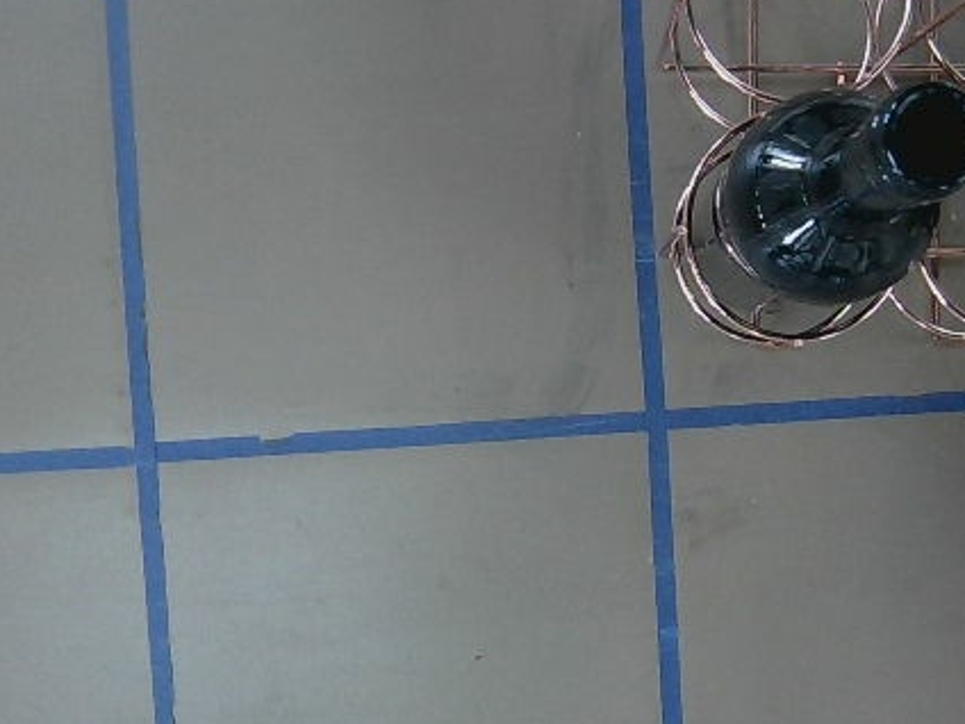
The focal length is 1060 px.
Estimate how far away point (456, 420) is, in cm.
50.7
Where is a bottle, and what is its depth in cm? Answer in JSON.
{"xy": [836, 178], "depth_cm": 31.5}
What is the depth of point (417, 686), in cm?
51.2
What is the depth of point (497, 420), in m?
0.507
